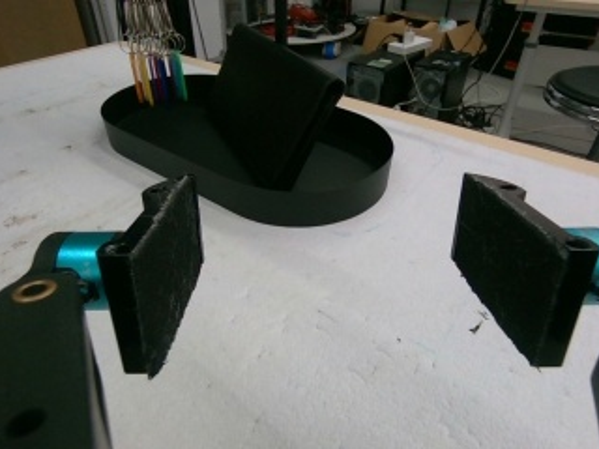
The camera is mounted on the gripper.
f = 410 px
Input: I want to know how far point x=248, y=21 is from the camera. [centimetres] Round it. Format: JSON
Output: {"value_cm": 292}
Input: Is point x=186, y=58 or is point x=336, y=21 the farther one from the camera? Format: JSON
Output: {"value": "point x=336, y=21"}
Input: How far from the camera would you say point x=133, y=251 is? [centimetres] Round it. Format: JSON
Output: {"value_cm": 7}
Input: What's the depth of point x=14, y=214 in this frame? [centimetres] Round it. Format: JSON
Output: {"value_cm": 30}
